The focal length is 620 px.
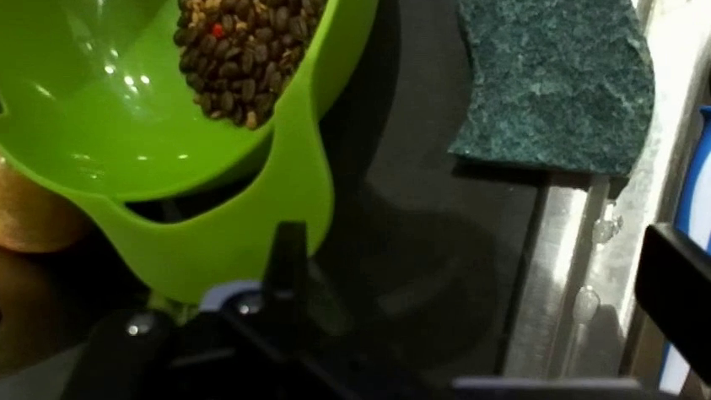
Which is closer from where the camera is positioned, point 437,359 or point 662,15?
point 662,15

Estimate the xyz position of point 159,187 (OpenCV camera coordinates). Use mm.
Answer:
(-76, -5, 242)

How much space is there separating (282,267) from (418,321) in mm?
149

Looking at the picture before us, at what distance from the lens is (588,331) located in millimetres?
240

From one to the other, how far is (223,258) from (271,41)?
0.107 meters

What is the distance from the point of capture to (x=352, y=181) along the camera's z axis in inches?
11.00

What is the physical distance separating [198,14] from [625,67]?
0.192 metres

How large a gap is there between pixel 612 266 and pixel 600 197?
0.087 ft

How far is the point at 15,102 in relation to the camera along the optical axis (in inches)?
10.48

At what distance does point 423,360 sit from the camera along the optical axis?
26.8 centimetres

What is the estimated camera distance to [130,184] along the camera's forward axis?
25.5cm

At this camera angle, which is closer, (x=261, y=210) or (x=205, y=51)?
(x=261, y=210)

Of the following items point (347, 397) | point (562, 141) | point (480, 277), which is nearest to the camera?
point (347, 397)

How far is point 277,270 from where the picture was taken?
0.131 m

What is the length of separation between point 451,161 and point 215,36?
0.405 feet

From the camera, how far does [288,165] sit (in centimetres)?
19.5

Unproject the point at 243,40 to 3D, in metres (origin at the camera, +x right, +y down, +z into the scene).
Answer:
(-0.050, -0.072, 0.276)

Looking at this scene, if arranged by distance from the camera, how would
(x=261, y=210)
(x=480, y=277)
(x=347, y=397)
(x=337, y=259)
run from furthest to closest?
1. (x=337, y=259)
2. (x=480, y=277)
3. (x=261, y=210)
4. (x=347, y=397)

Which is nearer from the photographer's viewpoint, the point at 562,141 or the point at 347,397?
the point at 347,397

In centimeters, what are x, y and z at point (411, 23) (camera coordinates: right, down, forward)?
(2.4, -7.7, 26.8)

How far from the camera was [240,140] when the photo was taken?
10.84 inches

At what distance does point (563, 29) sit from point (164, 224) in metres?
0.160

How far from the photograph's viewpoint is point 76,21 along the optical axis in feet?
0.966
